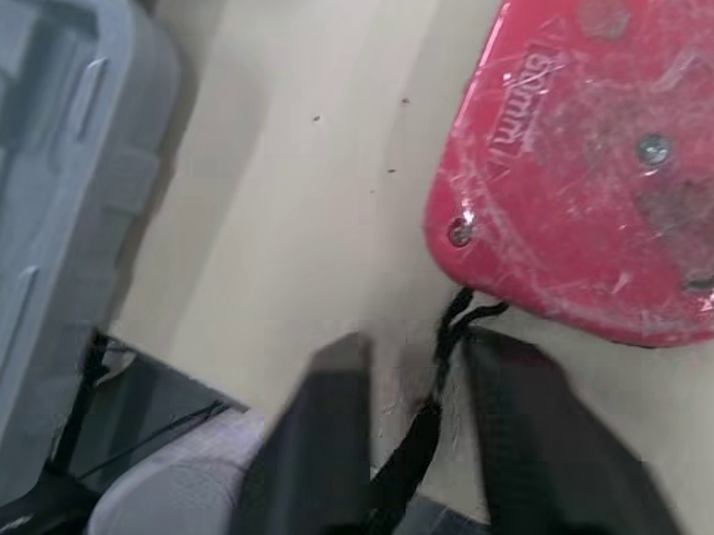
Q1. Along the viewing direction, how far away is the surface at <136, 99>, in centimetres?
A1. 11.0cm.

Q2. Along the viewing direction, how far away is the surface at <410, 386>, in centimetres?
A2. 10.9cm.

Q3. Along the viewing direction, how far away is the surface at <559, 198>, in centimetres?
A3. 8.4cm.

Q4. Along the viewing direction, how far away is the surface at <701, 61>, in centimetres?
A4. 8.0cm.

